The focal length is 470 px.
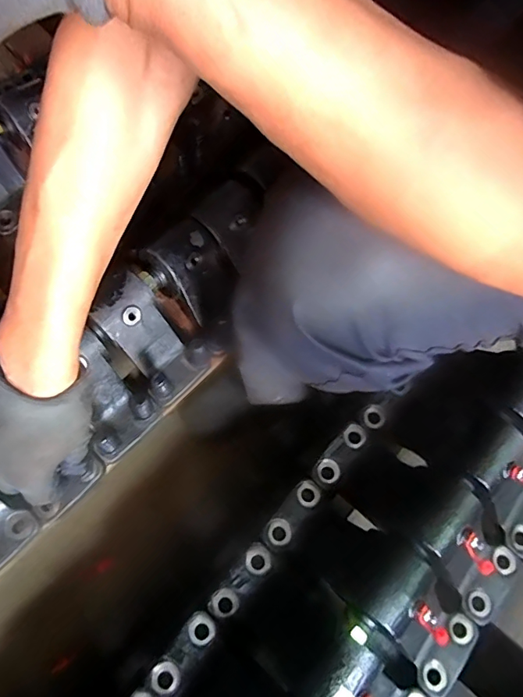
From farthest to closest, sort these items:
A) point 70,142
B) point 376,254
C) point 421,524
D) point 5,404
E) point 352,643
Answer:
point 421,524, point 352,643, point 5,404, point 70,142, point 376,254

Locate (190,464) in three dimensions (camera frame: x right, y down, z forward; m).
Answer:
(-0.096, 0.153, 0.627)

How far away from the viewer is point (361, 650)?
1.374ft

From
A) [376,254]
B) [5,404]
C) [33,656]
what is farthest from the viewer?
[33,656]

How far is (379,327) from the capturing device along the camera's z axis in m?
0.273

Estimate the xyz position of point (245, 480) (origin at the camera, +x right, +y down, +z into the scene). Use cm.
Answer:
(-2.4, 17.4, 63.4)

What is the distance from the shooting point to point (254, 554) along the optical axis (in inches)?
19.25

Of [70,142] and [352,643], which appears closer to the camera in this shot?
[70,142]

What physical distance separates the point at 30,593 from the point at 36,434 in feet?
1.125

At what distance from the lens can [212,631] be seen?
45.8 centimetres

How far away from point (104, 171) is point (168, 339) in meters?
0.251

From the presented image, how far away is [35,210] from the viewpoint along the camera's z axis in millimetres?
304

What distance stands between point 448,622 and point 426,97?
1.635 feet

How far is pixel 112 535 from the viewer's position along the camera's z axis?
23.51 inches

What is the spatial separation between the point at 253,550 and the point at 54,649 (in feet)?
0.922

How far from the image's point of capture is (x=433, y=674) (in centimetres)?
48.8

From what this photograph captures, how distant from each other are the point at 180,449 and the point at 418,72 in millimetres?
539

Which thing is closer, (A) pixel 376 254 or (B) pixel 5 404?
(A) pixel 376 254

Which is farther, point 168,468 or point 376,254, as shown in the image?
point 168,468

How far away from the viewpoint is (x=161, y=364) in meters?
0.534

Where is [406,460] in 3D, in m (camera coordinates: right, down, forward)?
(0.151, 0.119, 0.531)

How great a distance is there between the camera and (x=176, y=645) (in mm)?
450

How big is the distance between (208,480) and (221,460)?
31mm
